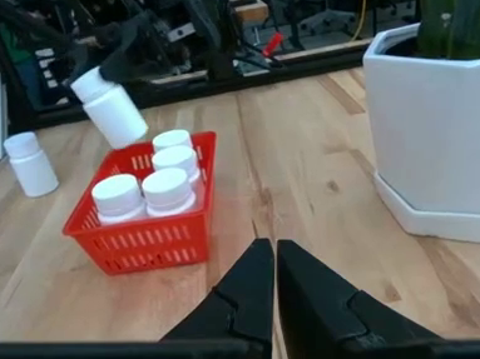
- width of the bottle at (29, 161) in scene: 39 mm
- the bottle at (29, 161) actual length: 74 mm
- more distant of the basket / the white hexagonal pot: the basket
